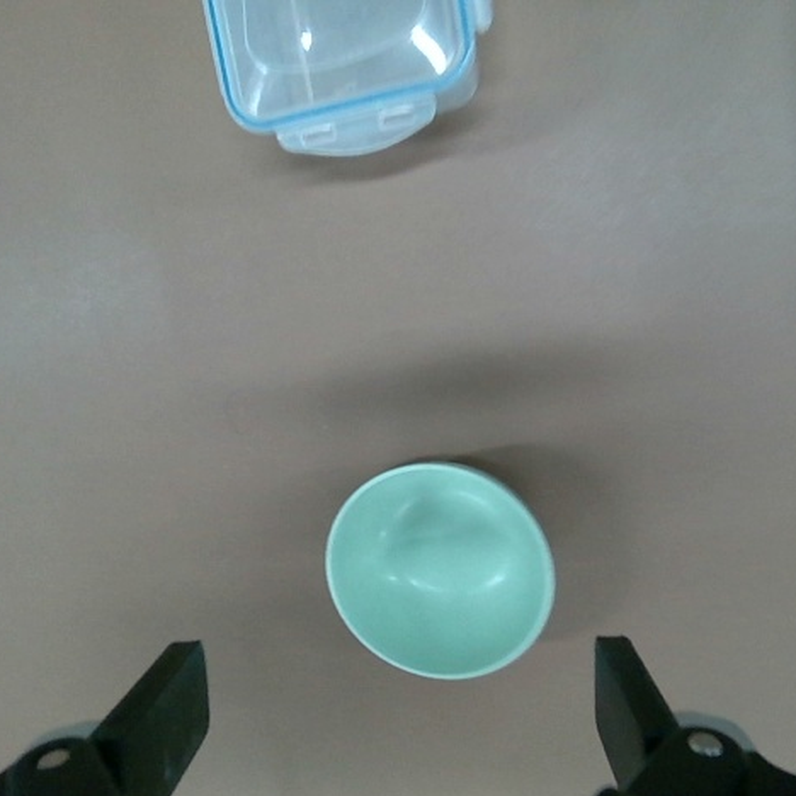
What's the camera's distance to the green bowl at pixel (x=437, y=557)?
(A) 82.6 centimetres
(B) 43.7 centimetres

B

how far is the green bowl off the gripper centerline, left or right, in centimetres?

right 0.9 centimetres

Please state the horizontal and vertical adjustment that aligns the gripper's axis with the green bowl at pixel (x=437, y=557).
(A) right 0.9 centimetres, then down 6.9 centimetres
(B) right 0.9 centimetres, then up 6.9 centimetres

A

